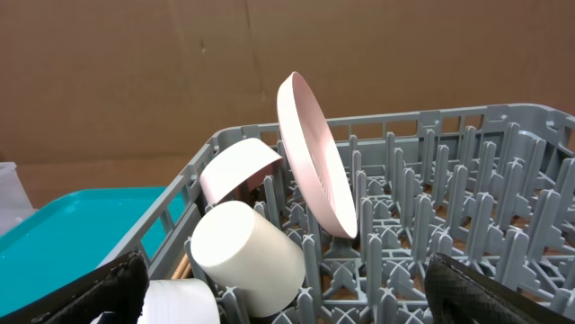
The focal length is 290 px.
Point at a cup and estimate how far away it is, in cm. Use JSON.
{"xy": [247, 256], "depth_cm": 21.1}
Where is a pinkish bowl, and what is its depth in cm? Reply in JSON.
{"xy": [239, 166], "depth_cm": 34.7}
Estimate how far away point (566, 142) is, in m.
0.367
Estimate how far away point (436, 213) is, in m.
0.379
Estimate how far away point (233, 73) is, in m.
0.593
